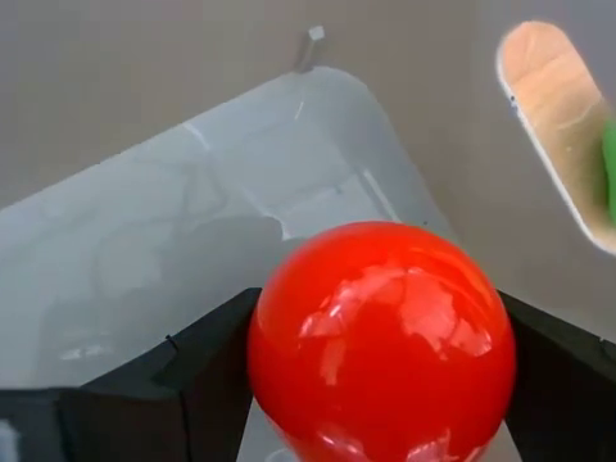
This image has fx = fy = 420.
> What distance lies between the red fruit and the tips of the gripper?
0.040 m
